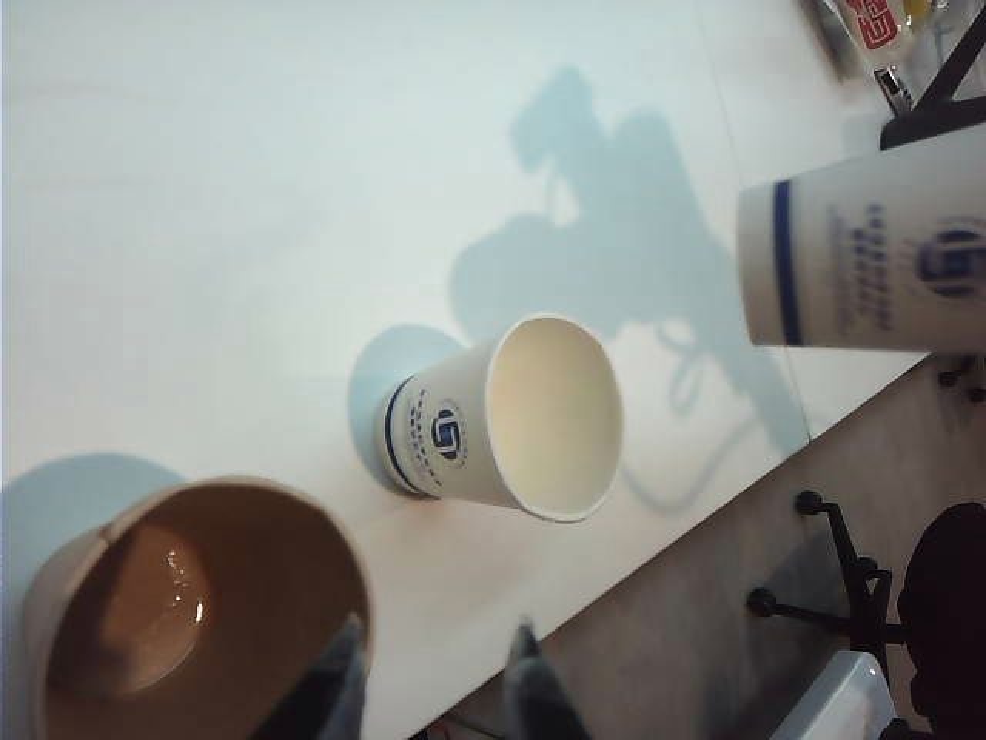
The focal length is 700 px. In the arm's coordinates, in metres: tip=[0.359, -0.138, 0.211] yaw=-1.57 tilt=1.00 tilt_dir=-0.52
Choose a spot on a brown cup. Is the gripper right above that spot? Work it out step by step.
Brown cup: pixel (185, 608)
Spot straight below the gripper: (135, 614)
Error right in the image: about 0.015 m
Error up in the image: about 0.002 m
Image right, in the arm's axes = (cos(yaw), sin(yaw)) = (cos(-1.57), sin(-1.57)) = (0.001, -1.000)
Image up, in the arm's axes = (-sin(yaw), cos(yaw)) = (1.000, 0.001)
Move = error right * image right + error up * image up = 0.015 * (0.001, -1.000) + 0.002 * (1.000, 0.001) = (0.002, -0.015) m
Target = tip + move = (0.359, -0.138) + (0.002, -0.015) = (0.361, -0.153) m
Length of the move = sqrt(0.002^2 + (-0.015)^2) = 0.015 m
Lined up (within 0.02 m)? 0.015 < 0.02, so yes
